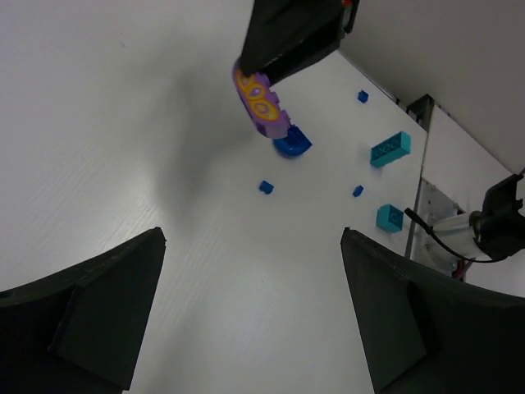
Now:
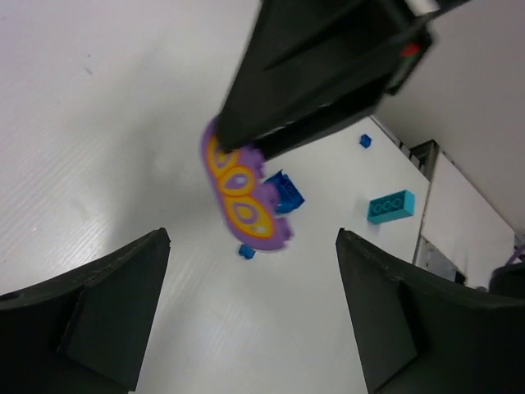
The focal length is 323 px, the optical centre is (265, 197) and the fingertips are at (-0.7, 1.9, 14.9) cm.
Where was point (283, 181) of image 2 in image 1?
[292, 129]
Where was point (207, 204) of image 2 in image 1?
[235, 138]
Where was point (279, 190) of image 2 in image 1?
[290, 136]
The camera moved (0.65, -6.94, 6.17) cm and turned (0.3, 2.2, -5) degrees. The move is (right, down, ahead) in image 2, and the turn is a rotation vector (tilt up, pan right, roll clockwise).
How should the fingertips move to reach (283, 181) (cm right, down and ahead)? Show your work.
Same point in image 1: (292, 129)
Lens distortion: small
With the camera's turn undone = (292, 129) rotated by (-0.3, -2.2, 5) degrees = (285, 133)
Parallax in y = 133 - 181 = -48 px
Pixels from centre = 133 - 197 = -64 px
Depth = (focal length * move down - pixels from centre * move ahead) / parallax = (323 * (-6.94) - (-64) * 6.17) / (-48) = (-2241.62 - (-394.88)) / (-48) = -1846.74 / (-48) = 38.5 cm
Right of the camera = (x - centre x) * depth / focal length = (283 - 265) * 38.5 / 323 = 2.1 cm
Down from the camera = (y - centre y) * depth / focal length = (181 - 197) * 38.5 / 323 = -1.9 cm
From the fingertips = (right, down, depth) - fingertips = (2.1, -1.9, 38.5) - (-0.7, 1.9, 14.9) = (2.8, -3.8, 23.6) cm
Would closing now pinch that exact spot? no
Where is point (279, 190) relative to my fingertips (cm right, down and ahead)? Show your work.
Same point in image 1: (290, 136)
Lens distortion: small
With the camera's turn undone = (290, 136) rotated by (-0.3, -2.2, 5) degrees = (283, 140)
Parallax in y = 140 - 190 = -50 px
Pixels from centre = 140 - 197 = -57 px
Depth = (focal length * move down - pixels from centre * move ahead) / parallax = (323 * (-6.94) - (-57) * 6.17) / (-50) = (-2241.62 - (-351.69)) / (-50) = -1889.93 / (-50) = 37.8 cm
Right of the camera = (x - centre x) * depth / focal length = (279 - 265) * 37.8 / 323 = 1.6 cm
Down from the camera = (y - centre y) * depth / focal length = (190 - 197) * 37.8 / 323 = -0.8 cm
From the fingertips = (right, down, depth) - fingertips = (1.6, -0.8, 37.8) - (-0.7, 1.9, 14.9) = (2.3, -2.7, 22.9) cm
Would closing now pinch that exact spot? no
